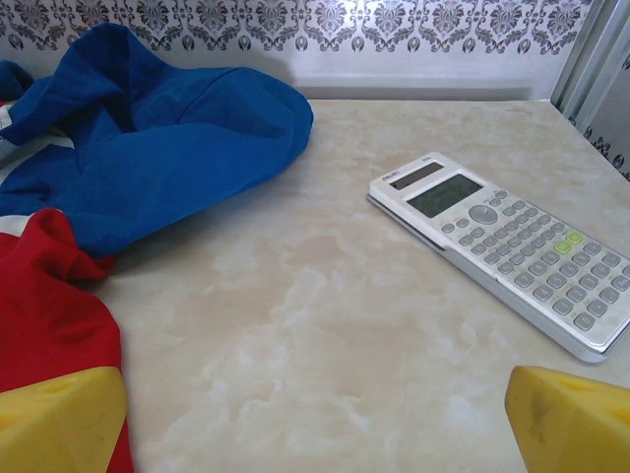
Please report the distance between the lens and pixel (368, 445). About 16.6 cm
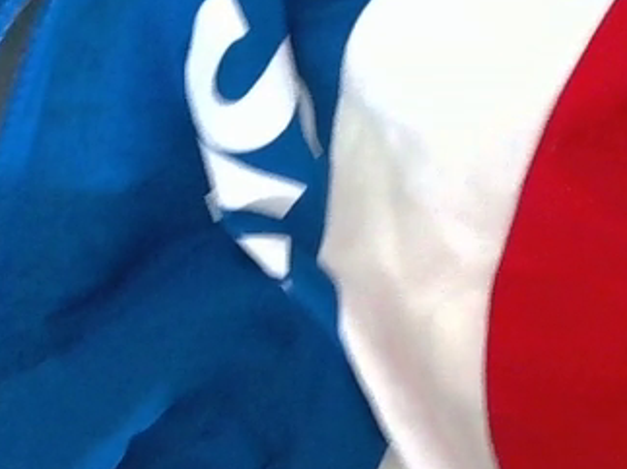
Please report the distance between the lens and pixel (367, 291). About 17.3 cm
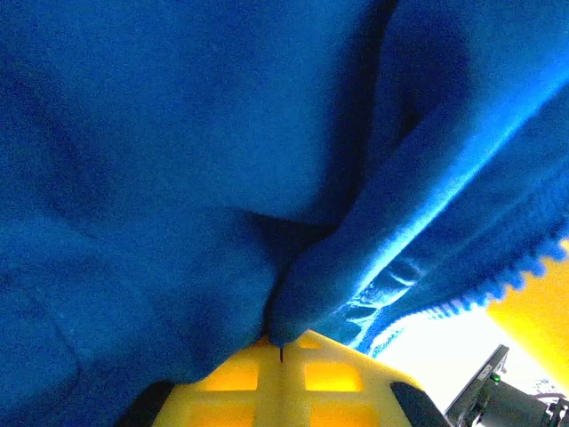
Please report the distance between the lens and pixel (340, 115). About 6.9 cm
